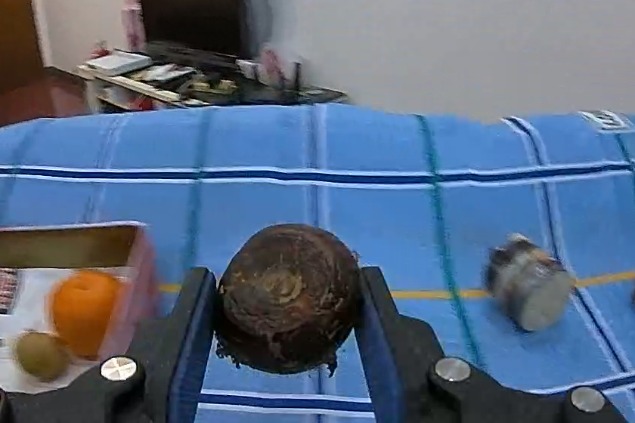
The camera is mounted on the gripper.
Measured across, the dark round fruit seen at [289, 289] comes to 3.5 centimetres.
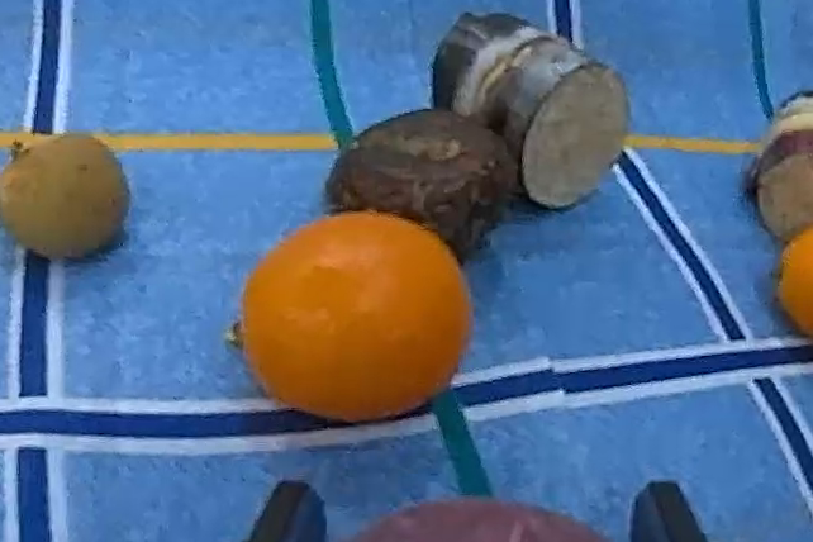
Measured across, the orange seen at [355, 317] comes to 4.0 centimetres.
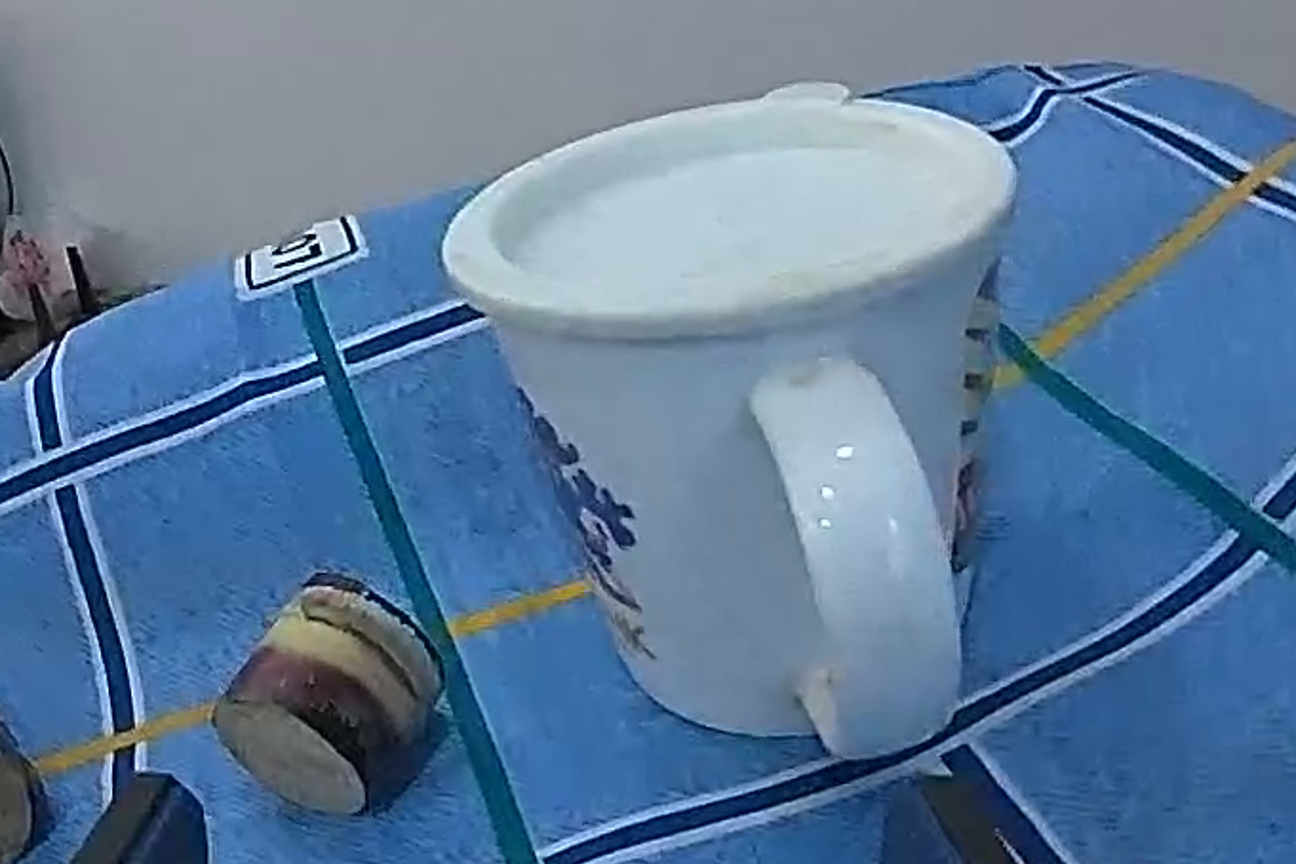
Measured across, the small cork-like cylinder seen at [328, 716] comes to 3.8 centimetres.
